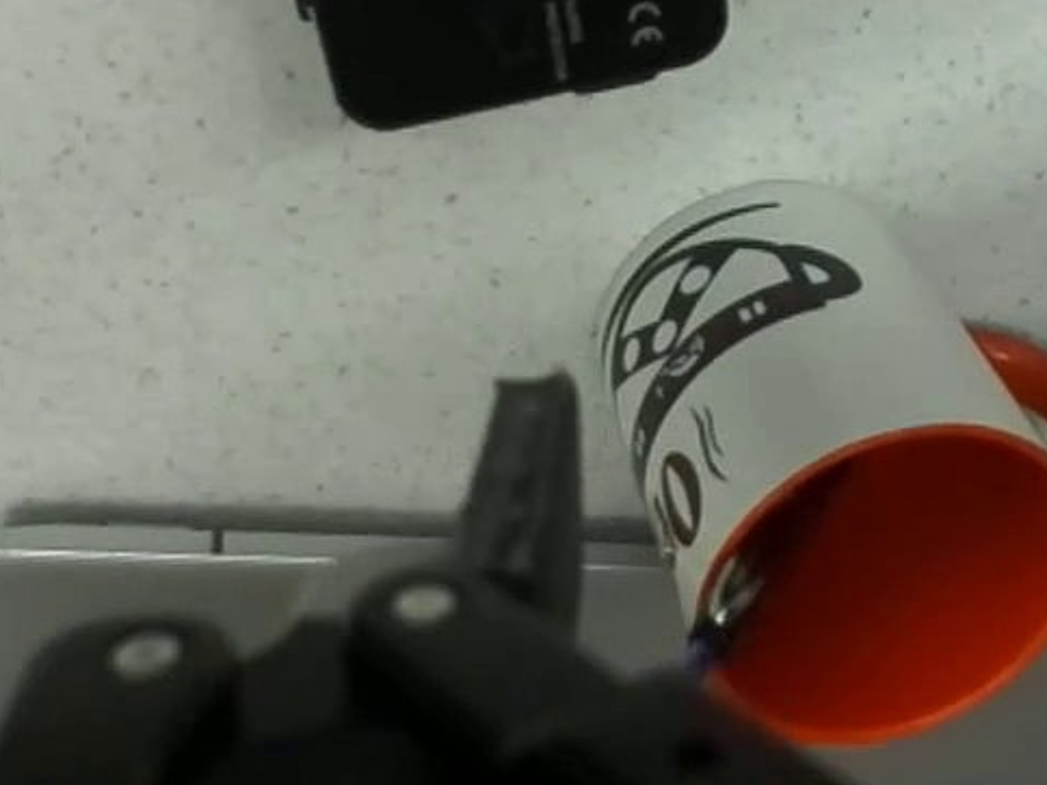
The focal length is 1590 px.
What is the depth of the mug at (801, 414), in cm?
34.6
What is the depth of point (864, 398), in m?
0.298
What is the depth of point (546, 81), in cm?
30.0
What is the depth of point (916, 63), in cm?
36.4
